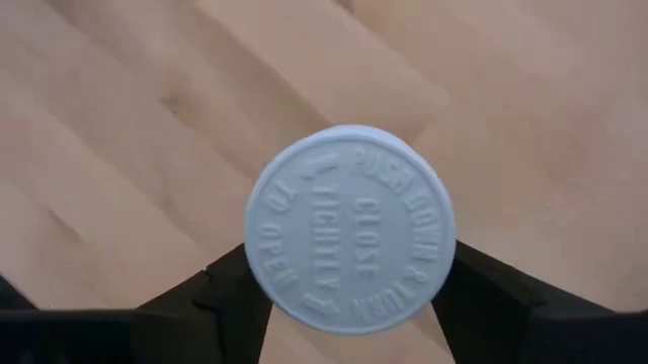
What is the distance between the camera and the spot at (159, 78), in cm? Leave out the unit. 16.9
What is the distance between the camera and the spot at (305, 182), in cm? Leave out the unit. 7.0
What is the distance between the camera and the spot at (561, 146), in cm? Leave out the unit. 14.4
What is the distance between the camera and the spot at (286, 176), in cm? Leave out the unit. 7.0
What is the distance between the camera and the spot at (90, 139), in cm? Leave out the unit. 18.0
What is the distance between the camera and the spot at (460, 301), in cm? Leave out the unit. 8.1
